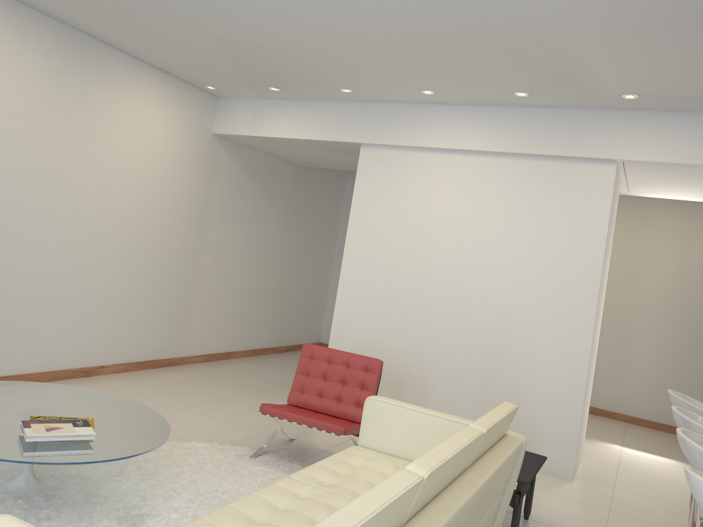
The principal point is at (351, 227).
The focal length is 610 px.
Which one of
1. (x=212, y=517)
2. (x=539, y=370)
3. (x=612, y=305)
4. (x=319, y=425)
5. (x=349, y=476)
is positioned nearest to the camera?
(x=212, y=517)

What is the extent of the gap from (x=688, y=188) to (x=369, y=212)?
10.3 ft

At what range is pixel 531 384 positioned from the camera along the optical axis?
5.37m

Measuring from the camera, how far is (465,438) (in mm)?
2447

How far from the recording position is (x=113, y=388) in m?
5.73

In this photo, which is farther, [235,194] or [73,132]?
[235,194]

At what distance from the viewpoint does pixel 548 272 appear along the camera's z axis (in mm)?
5417

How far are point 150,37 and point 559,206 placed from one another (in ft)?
12.9

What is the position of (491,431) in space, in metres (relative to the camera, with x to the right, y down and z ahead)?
(0.65, 0.95, 2.82)

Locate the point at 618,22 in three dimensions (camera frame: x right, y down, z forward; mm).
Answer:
(1586, -1214, 3605)

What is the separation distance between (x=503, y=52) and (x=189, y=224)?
13.7 feet

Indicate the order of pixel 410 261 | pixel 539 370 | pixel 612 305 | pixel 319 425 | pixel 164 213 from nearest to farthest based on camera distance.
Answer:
1. pixel 319 425
2. pixel 539 370
3. pixel 410 261
4. pixel 164 213
5. pixel 612 305

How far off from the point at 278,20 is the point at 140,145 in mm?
2515

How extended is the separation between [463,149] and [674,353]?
447cm

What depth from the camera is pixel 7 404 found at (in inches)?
139

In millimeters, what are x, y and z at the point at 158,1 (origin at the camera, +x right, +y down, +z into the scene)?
(-1411, -1656, 4454)

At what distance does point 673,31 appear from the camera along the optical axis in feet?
11.8

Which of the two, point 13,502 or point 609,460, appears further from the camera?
point 609,460

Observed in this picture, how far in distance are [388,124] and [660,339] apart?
15.8 ft

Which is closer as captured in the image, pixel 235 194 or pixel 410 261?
pixel 410 261

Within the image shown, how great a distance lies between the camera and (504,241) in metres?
5.62

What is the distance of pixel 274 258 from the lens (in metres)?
8.68

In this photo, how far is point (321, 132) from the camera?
652cm
